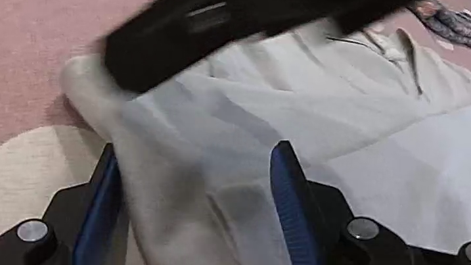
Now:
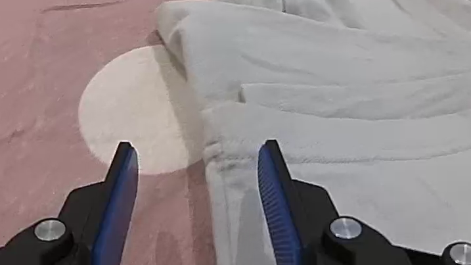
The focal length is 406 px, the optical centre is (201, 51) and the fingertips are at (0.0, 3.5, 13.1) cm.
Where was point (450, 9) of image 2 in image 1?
[361, 62]
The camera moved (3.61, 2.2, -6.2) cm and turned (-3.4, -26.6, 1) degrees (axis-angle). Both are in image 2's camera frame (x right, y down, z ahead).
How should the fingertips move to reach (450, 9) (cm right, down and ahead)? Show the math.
Same point in image 1: (361, 62)
Lens distortion: too large to triangulate
Depth by eye ≈ 25.5 cm
Right of the camera ≈ 18.2 cm
Down from the camera ≈ -3.0 cm
Offset = (right, down, depth) - fingertips = (18.2, -3.0, 25.5) - (0.0, 3.5, 13.1) = (18.2, -6.5, 12.4) cm
Between the fingers? no
